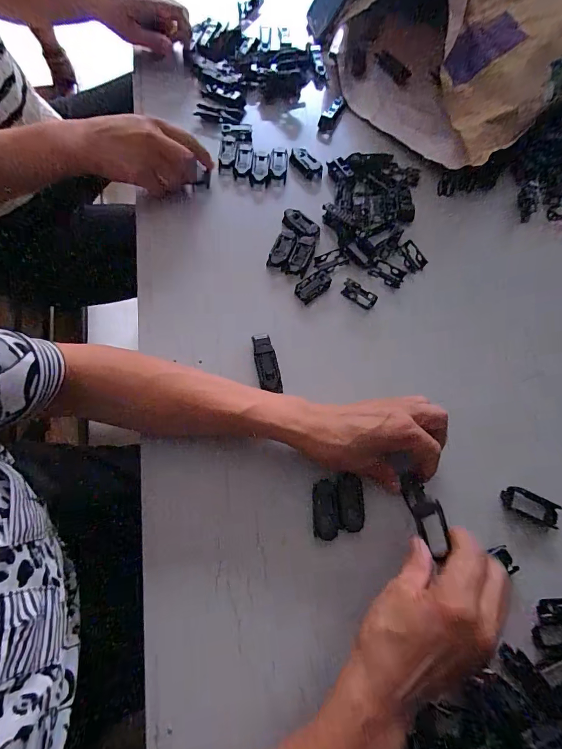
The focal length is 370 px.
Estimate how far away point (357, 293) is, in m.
0.40
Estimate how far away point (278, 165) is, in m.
0.47
